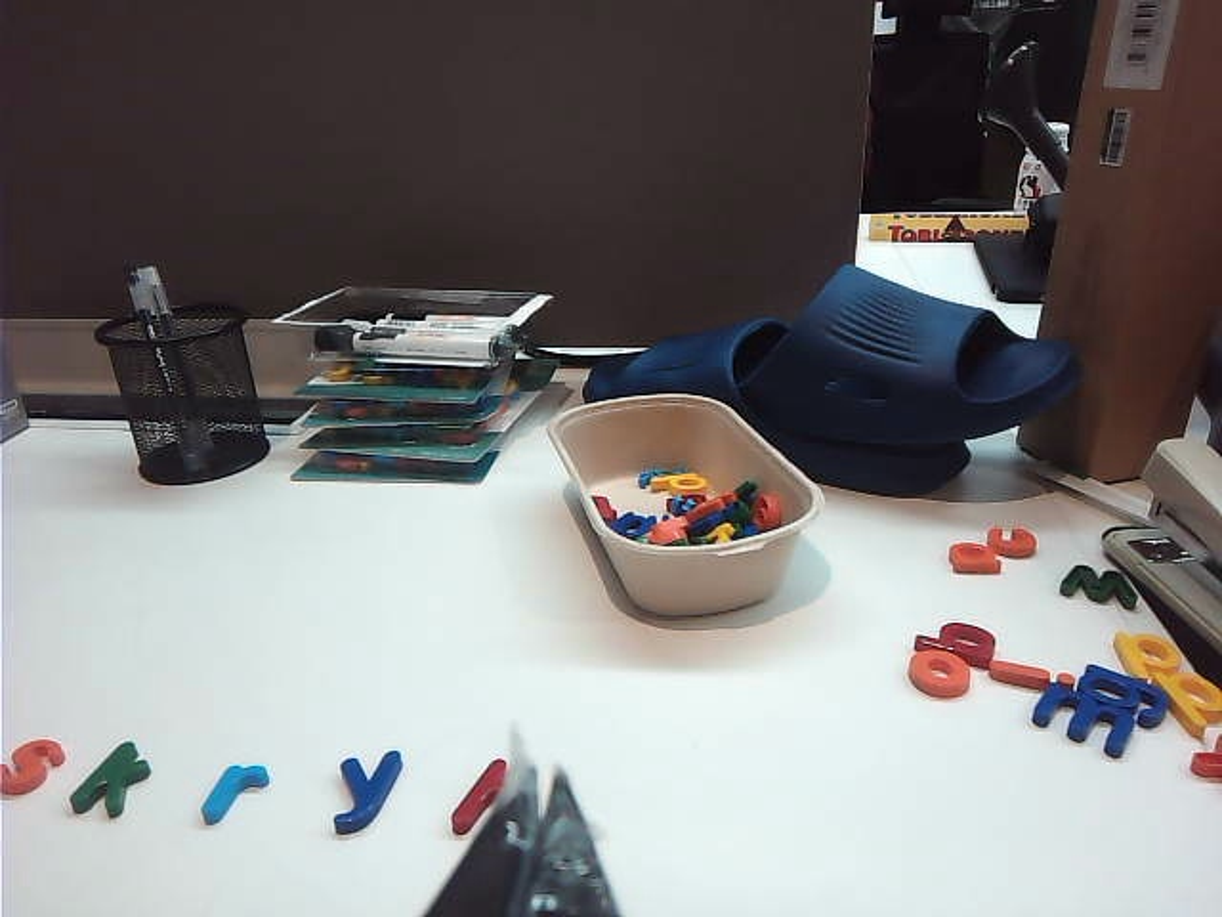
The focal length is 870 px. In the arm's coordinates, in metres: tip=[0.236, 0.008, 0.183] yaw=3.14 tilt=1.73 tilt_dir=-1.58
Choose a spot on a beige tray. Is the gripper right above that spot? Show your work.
Beige tray: at (697, 575)
Going straight down, the gripper lands: below the picture
Gap right in the picture ≈ 0.034 m
Gap up in the picture ≈ 0.266 m
Picture right, in the arm's axes = (cos(yaw), sin(yaw)) = (cos(3.14), sin(3.14)) = (-1.000, 0.002)
Picture up, in the arm's axes = (-sin(yaw), cos(yaw)) = (-0.002, -1.000)
Move = gap right × picture right + gap up × picture up = 0.034 × (-1.000, 0.002) + 0.266 × (-0.002, -1.000) = (-0.035, -0.266) m
Goal = tip + move = (0.236, 0.008) + (-0.035, -0.266) = (0.201, -0.258) m
Distance to move = √((-0.035)² + (-0.266)²) = 0.268 m
Lined up (within 0.02 m)? 0.268 ≥ 0.02, so no
